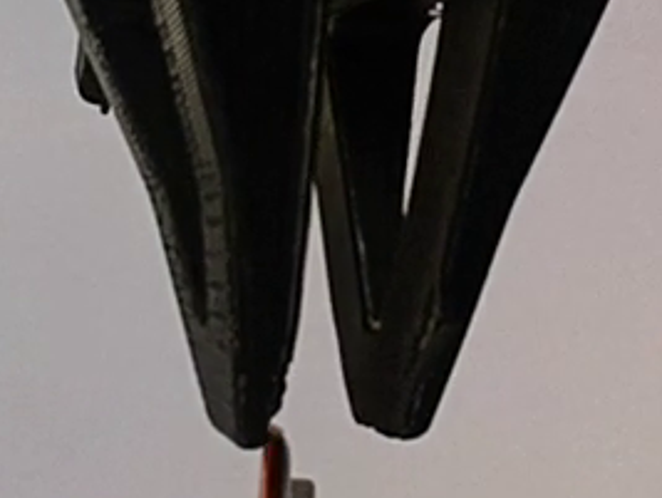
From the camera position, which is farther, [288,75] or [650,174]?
[650,174]

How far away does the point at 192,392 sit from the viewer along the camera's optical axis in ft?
2.142

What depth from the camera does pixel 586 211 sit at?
24.18 inches

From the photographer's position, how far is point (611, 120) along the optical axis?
606 mm

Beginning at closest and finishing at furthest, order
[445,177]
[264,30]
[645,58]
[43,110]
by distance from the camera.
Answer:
[264,30] < [445,177] < [645,58] < [43,110]

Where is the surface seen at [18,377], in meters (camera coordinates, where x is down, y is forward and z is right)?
(0.112, 0.669, -0.262)

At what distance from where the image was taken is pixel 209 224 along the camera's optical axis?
0.086 meters

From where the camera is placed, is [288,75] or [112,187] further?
[112,187]

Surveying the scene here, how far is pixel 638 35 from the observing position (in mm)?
598

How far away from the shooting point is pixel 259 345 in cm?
8.9

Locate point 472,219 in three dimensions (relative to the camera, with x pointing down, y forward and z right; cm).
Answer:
(-0.3, 9.7, 1.6)

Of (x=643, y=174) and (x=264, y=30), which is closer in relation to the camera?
(x=264, y=30)

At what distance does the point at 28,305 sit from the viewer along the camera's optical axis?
663mm

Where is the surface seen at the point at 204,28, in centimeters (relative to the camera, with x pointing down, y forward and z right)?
(-2.0, 7.3, -1.1)

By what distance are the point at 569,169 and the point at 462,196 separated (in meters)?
0.545

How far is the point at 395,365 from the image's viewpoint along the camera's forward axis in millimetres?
105

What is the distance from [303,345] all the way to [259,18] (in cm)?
57.8

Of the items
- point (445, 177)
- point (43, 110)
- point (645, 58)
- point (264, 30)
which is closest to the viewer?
point (264, 30)

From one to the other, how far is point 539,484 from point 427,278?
0.585 metres

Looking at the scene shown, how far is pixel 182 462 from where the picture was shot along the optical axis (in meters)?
0.661

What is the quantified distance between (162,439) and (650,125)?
458 mm

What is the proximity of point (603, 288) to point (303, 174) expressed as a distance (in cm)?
57.5

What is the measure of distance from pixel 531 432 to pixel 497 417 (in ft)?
0.100
